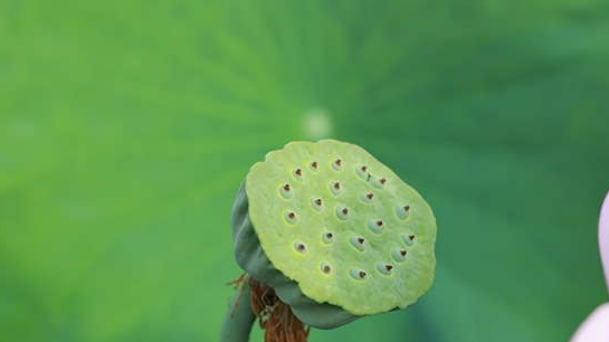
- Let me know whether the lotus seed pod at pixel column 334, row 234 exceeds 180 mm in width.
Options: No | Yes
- No
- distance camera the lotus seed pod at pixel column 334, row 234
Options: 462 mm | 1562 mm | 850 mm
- 462 mm
